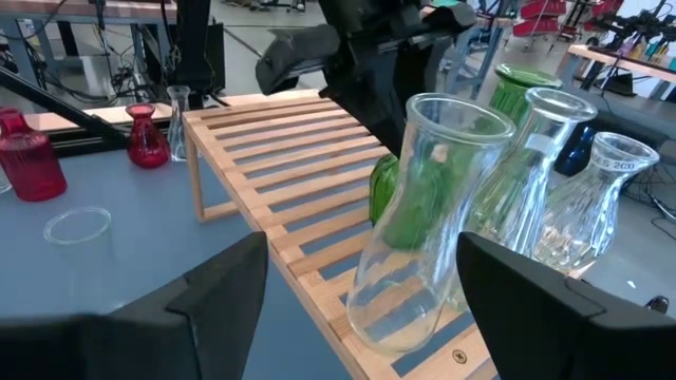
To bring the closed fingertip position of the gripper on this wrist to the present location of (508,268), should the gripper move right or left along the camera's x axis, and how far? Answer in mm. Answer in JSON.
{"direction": "right", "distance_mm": 32}

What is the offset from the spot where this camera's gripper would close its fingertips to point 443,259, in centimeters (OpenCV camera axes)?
(4.6, 1.9, 7.3)

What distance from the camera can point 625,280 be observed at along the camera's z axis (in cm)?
160.6

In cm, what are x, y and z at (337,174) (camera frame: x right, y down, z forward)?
(0.1, -1.4, 35.7)

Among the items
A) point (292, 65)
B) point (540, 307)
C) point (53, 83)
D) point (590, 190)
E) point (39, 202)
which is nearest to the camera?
point (540, 307)

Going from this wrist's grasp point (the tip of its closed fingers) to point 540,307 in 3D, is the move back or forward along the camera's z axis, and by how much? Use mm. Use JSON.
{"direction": "back", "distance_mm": 34}

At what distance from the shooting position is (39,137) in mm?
463

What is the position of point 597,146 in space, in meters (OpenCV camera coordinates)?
(0.178, -0.029, 0.232)

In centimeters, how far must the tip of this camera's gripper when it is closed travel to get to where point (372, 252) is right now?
9.6

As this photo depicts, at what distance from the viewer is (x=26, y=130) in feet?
1.503

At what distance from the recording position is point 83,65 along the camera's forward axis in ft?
7.370

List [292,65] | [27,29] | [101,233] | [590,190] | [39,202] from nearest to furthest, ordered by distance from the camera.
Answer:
1. [292,65]
2. [590,190]
3. [101,233]
4. [39,202]
5. [27,29]

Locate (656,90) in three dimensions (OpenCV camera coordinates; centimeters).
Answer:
(234.0, -71.6, 249.4)

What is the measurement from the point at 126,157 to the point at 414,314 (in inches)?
23.67

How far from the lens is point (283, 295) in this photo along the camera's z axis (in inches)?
16.70

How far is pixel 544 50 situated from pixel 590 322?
560.0 centimetres

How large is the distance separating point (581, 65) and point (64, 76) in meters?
3.632

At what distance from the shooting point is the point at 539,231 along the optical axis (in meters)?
0.211

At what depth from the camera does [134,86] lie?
202.6cm

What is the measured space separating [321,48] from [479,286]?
0.574 ft

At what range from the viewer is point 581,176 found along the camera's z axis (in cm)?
24.5

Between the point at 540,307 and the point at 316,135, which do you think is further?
the point at 316,135

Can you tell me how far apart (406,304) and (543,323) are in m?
0.130

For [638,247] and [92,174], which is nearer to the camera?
[92,174]

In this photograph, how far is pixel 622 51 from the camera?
7.346 feet

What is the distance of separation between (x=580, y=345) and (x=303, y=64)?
0.206 m
